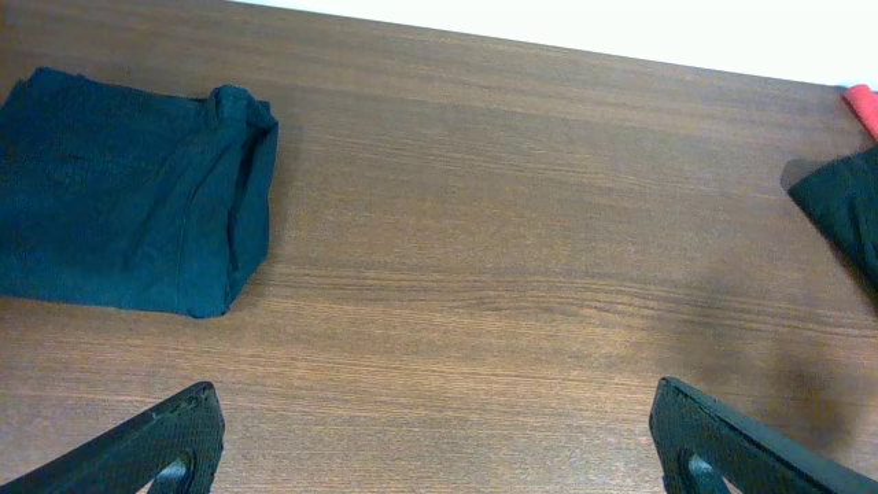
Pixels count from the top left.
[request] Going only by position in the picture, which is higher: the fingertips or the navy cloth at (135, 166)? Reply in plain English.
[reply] The navy cloth at (135, 166) is higher in the picture.
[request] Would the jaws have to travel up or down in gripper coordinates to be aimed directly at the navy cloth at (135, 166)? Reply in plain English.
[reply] For pointing at the navy cloth at (135, 166), the required vertical shift in the gripper frame is down.
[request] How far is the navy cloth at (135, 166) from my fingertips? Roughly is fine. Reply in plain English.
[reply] Right now, the navy cloth at (135, 166) is 428 millimetres from the gripper tips.
